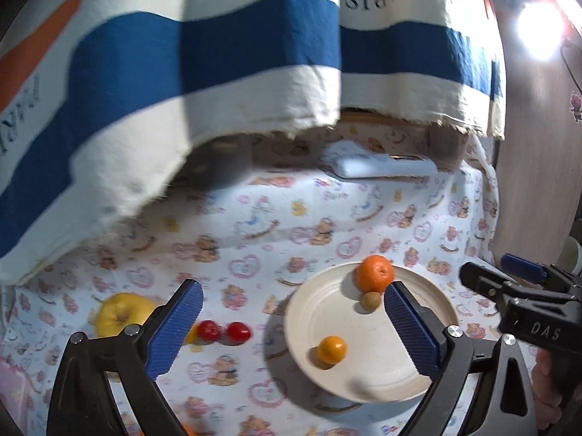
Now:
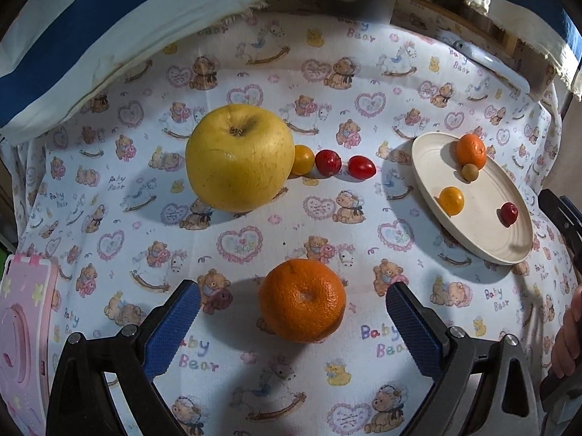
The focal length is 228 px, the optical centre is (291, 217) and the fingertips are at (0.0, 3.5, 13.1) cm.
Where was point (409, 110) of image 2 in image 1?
[288, 260]
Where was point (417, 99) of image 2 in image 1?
[293, 247]
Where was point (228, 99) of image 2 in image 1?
[128, 277]
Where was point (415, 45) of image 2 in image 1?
[269, 197]
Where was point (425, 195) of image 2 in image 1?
[293, 356]
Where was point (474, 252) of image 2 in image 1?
[357, 399]
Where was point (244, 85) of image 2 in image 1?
[136, 267]
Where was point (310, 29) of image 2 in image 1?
[165, 217]
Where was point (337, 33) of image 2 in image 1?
[188, 215]
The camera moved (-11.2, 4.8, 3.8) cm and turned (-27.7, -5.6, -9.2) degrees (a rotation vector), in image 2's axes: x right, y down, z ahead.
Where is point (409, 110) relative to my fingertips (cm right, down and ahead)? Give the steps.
Same point in image 1: (288, 260)
Lens distortion: too large to triangulate
Depth by eye ≈ 21.7 cm
Right of the camera ≈ 13.6 cm
Down from the camera ≈ -12.4 cm
From the fingertips = (right, down, depth) - fingertips = (13.6, -12.4, 21.7) - (0.0, 3.5, 13.1) = (13.6, -15.9, 8.6) cm
Between the fingers? no
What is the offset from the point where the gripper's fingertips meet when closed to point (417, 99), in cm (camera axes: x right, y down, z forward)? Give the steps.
Same point in image 1: (293, 247)
Lens distortion: too large to triangulate
Depth by eye ≈ 20.6 cm
Right of the camera ≈ 14.4 cm
Down from the camera ≈ -13.5 cm
From the fingertips = (right, down, depth) - fingertips = (14.4, -13.5, 20.6) - (0.0, 3.5, 13.1) = (14.4, -17.0, 7.5) cm
Between the fingers? no
